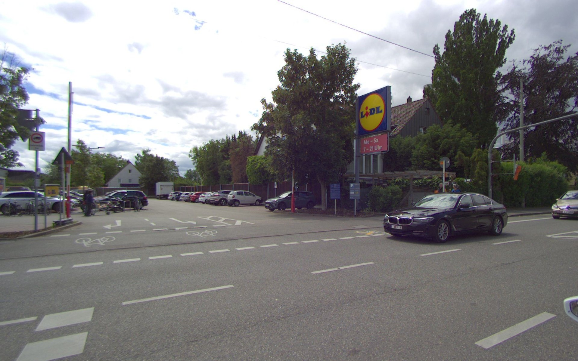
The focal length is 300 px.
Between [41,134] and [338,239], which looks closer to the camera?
[338,239]

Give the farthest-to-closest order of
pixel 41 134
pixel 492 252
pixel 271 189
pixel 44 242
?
pixel 271 189, pixel 41 134, pixel 44 242, pixel 492 252

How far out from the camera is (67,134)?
13535mm

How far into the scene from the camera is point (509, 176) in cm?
2246

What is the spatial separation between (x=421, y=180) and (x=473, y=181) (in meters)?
3.59

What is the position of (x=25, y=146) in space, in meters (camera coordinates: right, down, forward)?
(-8.56, -1.11, 9.54)

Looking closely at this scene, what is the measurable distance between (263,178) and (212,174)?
17.9 m

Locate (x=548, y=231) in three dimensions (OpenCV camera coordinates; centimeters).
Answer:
(879, 161, 1012)

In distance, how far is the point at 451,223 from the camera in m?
8.97

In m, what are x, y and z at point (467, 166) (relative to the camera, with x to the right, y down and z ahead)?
(13.75, -1.25, 23.17)

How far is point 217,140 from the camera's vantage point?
45303mm

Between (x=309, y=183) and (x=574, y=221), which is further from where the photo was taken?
(x=309, y=183)

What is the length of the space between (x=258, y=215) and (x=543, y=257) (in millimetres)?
12477

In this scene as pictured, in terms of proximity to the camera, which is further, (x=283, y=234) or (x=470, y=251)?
(x=283, y=234)

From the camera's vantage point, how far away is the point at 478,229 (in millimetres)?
10184

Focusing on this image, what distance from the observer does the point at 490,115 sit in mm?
40637

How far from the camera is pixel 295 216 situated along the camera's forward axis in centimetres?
1532

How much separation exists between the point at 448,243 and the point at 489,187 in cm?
1743

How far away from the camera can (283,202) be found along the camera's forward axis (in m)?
22.3

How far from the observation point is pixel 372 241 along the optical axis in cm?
860

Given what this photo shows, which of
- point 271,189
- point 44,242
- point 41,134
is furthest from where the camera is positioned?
point 271,189

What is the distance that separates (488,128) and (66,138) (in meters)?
47.7

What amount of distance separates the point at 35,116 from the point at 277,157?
443 inches
